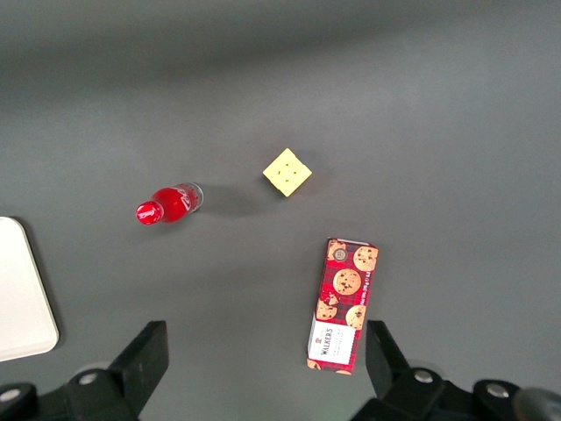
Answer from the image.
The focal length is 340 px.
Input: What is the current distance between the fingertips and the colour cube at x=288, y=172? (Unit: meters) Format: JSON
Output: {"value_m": 0.40}
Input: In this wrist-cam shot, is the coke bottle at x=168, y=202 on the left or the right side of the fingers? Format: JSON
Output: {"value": "left"}
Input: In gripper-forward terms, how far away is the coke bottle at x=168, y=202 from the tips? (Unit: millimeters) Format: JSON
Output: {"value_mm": 314}
